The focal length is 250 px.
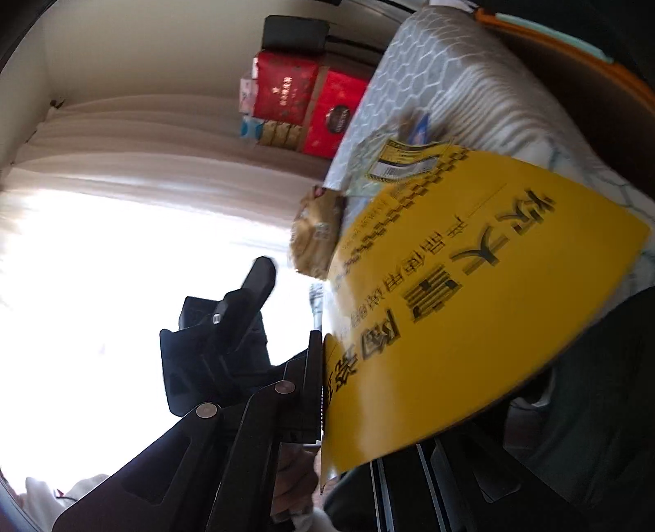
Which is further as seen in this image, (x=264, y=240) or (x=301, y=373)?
(x=264, y=240)

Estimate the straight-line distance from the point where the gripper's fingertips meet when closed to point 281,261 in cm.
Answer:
71.2

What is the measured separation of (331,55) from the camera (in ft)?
2.317

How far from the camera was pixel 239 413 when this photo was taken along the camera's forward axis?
7.6 cm

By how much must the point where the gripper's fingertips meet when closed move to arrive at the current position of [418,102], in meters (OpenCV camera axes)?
(0.088, -0.191, 0.051)

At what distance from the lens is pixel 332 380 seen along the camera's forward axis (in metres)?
0.084

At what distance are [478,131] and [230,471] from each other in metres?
0.183

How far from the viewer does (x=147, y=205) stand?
66.8 cm

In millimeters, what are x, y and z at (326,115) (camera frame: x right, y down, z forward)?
(18, -501, 696)

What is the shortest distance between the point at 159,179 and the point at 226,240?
34.8cm

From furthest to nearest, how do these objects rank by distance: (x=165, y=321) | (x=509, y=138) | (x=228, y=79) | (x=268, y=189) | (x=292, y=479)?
(x=228, y=79), (x=268, y=189), (x=165, y=321), (x=292, y=479), (x=509, y=138)

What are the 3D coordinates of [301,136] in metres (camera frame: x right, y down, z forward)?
(-0.075, -0.523, 0.877)

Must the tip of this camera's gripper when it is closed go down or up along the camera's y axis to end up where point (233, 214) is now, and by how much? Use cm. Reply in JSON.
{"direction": "up", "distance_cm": 21.4}

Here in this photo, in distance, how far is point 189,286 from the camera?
0.751 metres

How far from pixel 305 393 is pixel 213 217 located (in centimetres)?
75.5

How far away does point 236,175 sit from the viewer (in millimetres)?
780

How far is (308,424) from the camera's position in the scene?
7.2cm

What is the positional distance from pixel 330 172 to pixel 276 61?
50.6 cm

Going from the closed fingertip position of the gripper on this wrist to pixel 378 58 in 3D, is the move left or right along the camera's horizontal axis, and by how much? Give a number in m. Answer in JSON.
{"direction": "right", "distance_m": 0.228}

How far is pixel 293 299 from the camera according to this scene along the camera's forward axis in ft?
2.717

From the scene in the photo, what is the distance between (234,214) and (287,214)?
0.540 ft

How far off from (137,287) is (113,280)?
109mm

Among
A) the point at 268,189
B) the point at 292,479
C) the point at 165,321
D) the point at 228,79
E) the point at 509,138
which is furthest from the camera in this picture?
the point at 228,79

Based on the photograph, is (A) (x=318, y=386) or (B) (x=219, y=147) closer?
(A) (x=318, y=386)

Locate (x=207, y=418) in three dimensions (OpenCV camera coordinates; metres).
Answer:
(-0.037, 0.048, 0.066)

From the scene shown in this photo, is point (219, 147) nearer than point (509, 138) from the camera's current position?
No

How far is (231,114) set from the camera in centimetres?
96.2
